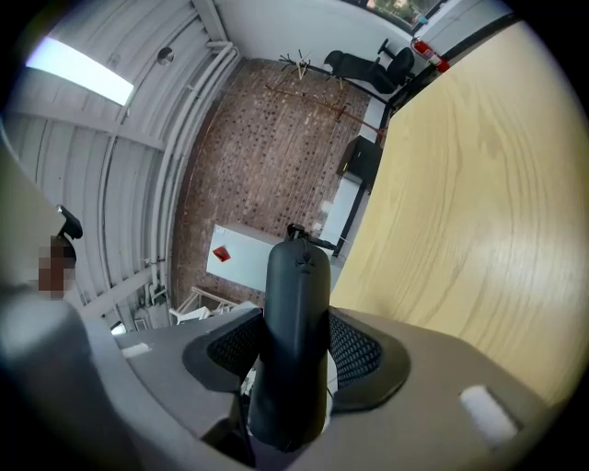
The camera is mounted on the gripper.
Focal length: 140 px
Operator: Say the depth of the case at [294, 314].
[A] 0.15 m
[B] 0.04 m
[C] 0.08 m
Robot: [C] 0.08 m
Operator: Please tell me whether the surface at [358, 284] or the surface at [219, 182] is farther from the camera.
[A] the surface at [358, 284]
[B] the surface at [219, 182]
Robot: [B] the surface at [219, 182]
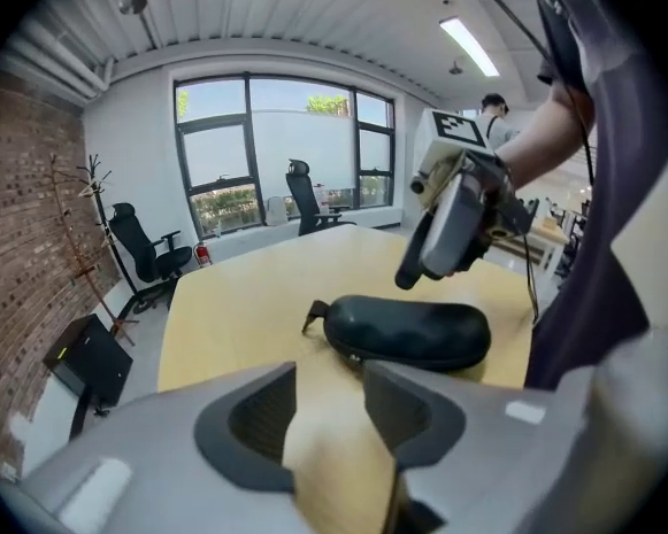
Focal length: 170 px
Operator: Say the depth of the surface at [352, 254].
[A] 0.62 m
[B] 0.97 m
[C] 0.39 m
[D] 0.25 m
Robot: [C] 0.39 m
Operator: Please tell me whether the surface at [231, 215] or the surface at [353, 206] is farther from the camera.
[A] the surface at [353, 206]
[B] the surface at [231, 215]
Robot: [A] the surface at [353, 206]
